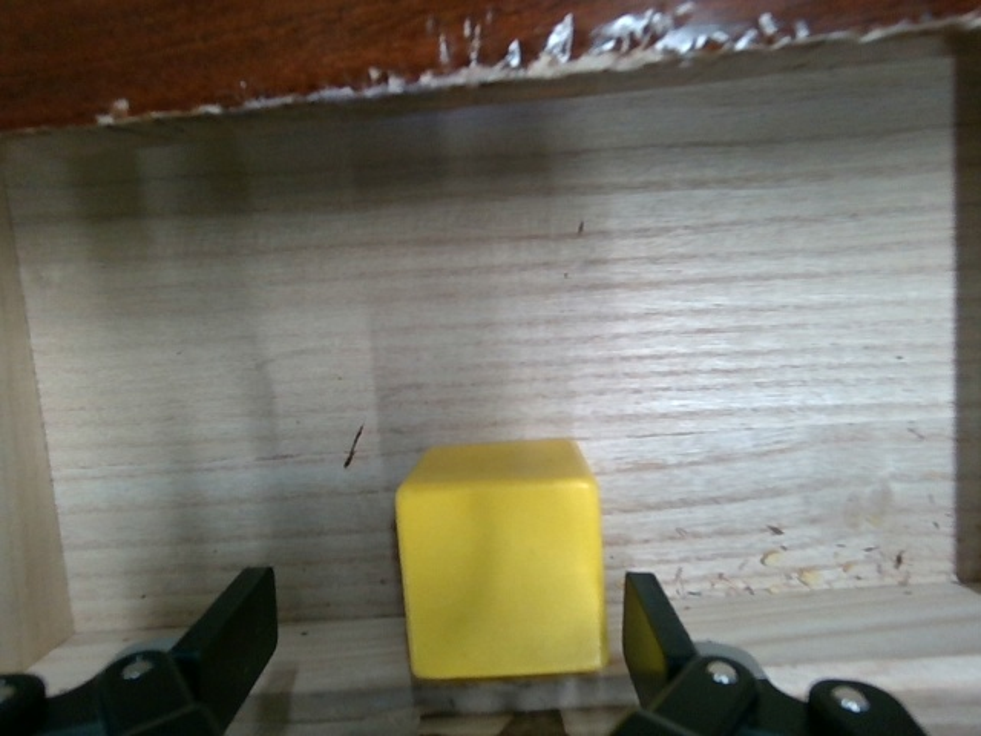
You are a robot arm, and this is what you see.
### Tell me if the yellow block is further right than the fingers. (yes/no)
Yes

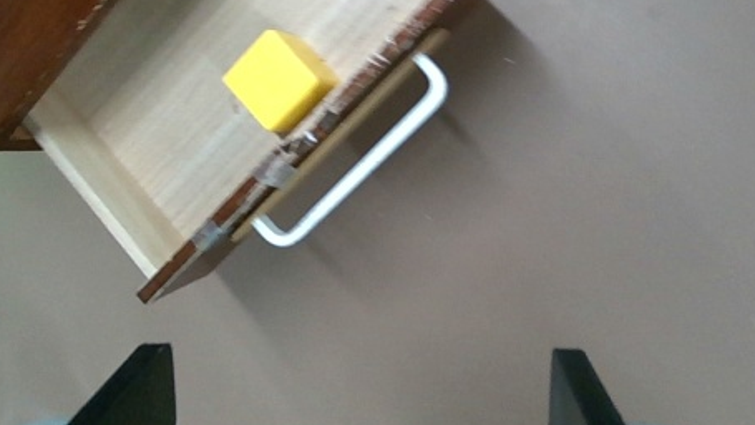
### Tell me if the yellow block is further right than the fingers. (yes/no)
No

